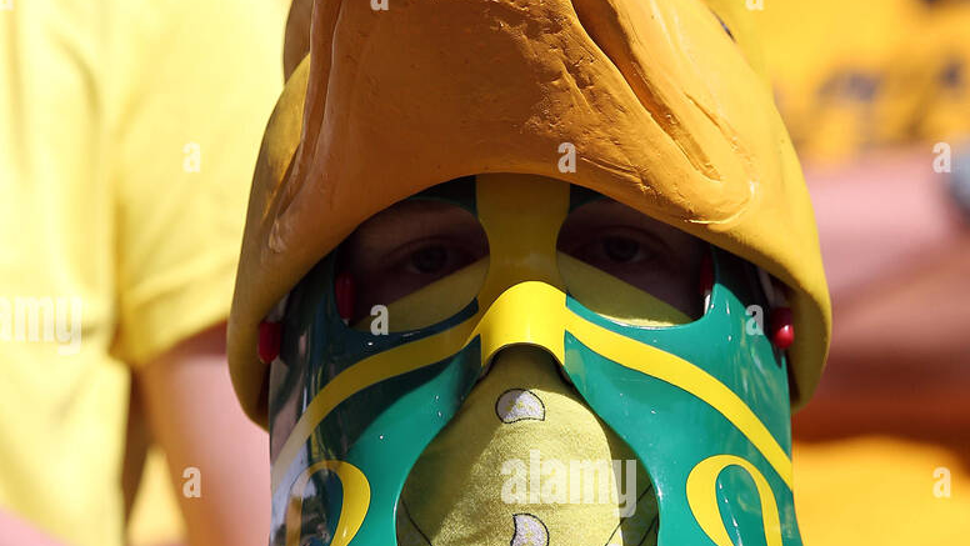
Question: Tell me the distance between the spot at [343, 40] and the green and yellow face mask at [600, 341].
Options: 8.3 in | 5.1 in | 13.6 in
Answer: 5.1 in

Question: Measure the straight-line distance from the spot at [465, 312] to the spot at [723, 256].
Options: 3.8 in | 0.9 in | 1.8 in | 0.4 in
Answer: 3.8 in

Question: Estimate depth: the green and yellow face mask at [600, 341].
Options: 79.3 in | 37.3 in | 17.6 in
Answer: 37.3 in

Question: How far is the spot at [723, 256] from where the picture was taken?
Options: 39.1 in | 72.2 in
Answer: 39.1 in

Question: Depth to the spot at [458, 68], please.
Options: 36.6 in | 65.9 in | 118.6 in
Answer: 36.6 in

